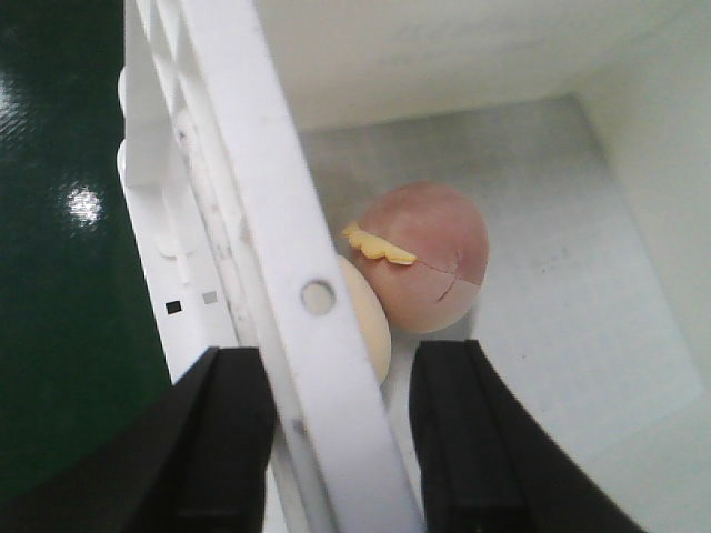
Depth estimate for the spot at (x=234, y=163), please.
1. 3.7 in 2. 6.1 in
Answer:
1.
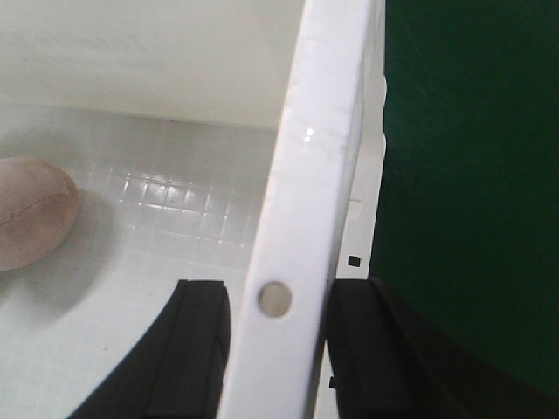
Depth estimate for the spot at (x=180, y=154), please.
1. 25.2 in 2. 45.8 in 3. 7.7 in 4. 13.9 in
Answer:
4.
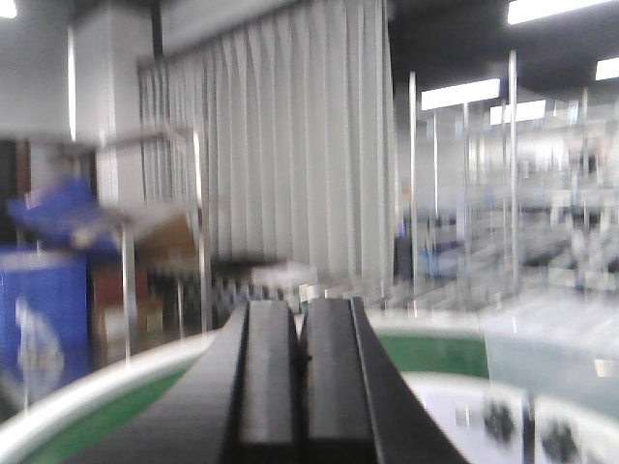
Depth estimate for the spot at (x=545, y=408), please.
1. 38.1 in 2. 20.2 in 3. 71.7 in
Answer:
1.
